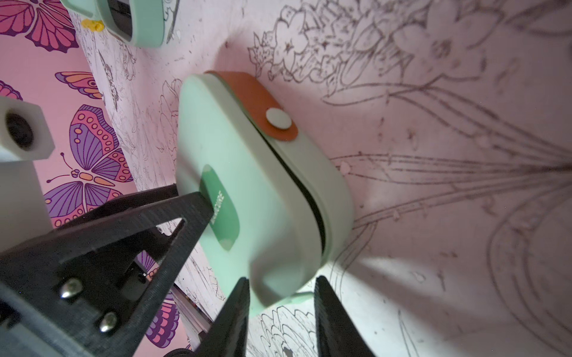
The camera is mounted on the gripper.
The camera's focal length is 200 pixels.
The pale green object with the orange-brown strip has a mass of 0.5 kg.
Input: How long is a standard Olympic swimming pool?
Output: A standard Olympic swimming pool is 50 metres long.
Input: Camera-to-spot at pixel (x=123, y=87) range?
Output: roughly 29.0 cm
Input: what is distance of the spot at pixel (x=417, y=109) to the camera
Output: roughly 6.2 cm
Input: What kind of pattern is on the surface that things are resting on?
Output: A floral line pattern on pale pink.
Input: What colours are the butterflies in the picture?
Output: Mostly pink, purple and orange.
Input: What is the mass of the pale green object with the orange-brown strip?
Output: 0.5 kg.
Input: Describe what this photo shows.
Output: A dark gripper reaches towards a rounded pale green object with an orange-brown strip, on a pale pink surface with flower drawings and butterflies at the left.
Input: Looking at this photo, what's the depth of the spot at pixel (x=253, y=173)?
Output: roughly 8.0 cm
